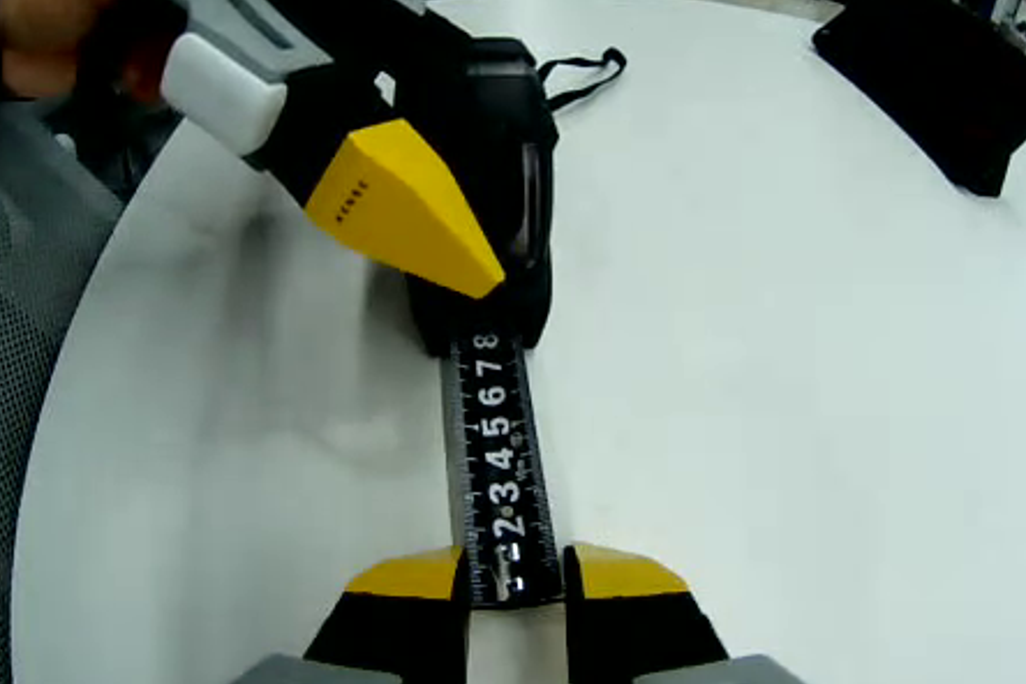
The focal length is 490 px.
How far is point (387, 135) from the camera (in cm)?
10.9
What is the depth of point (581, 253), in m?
0.193
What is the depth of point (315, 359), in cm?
16.6
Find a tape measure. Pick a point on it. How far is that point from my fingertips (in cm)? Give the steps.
Where the fingertips would meet: pixel (516, 541), depth ≈ 12.5 cm
Tape measure: pixel (500, 502), depth ≈ 11.8 cm
Forward = object depth − fingertip depth = 11.8 − 12.5 = -0.7 cm
Right of the fingertips ≈ -0.4 cm
Down from the fingertips ≈ -1.5 cm
Straight-line distance = √(forward² + right² + down²) = √((-0.7)² + (-0.4)² + (-1.5)²) = 1.7 cm
